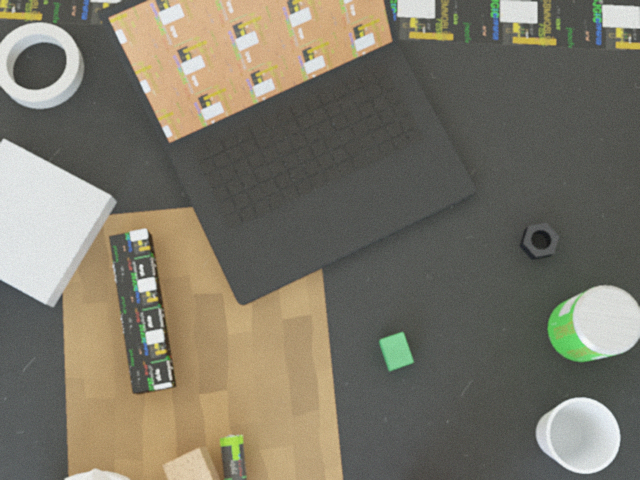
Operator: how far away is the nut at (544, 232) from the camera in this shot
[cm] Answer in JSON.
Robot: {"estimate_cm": 102.2}
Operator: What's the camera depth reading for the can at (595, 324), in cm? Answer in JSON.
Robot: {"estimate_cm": 90.2}
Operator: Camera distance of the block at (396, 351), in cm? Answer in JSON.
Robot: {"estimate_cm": 98.3}
